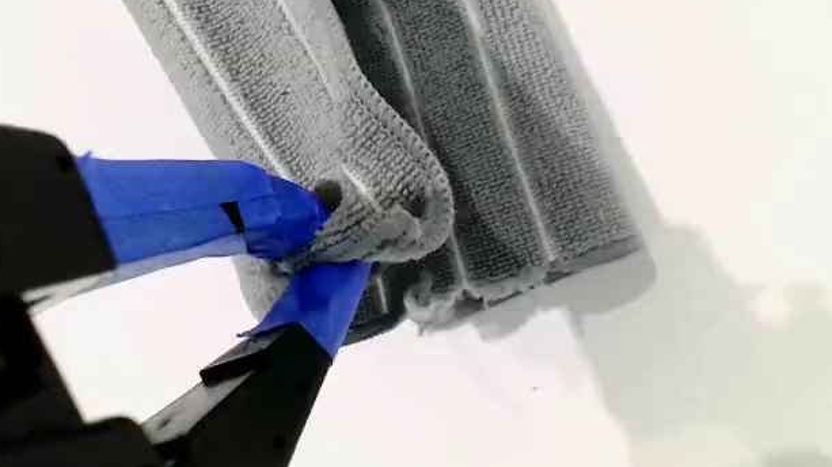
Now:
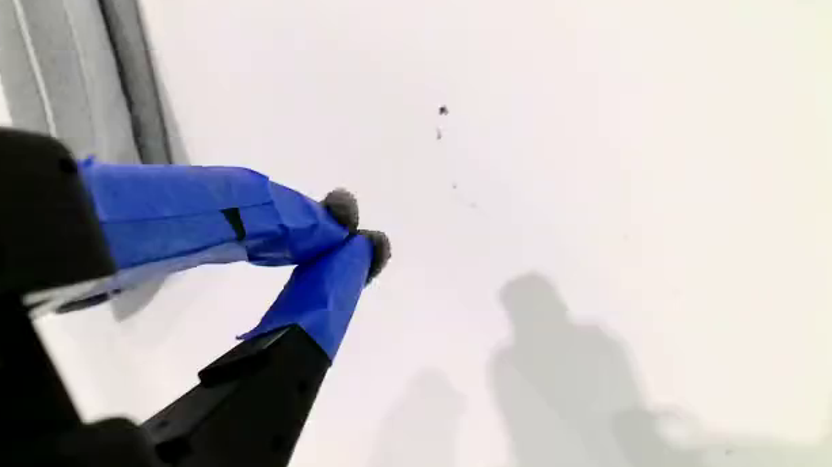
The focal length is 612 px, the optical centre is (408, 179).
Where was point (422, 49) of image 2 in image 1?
out of view
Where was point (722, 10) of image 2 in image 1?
out of view
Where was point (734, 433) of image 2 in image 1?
out of view
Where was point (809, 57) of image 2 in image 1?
out of view
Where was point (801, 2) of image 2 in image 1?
out of view
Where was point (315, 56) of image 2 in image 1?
out of view
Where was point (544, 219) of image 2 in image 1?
out of view
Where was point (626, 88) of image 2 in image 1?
out of view
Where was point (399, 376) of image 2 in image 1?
out of view
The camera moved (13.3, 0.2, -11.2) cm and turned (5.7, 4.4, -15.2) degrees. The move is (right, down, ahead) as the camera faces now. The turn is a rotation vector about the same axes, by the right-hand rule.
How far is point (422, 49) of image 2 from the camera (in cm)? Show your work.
Same point in image 1: out of view, so can't triangulate
Estimated depth ≈ 23.3 cm
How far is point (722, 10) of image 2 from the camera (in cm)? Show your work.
Same point in image 1: out of view, so can't triangulate
Estimated depth ≈ 18.5 cm
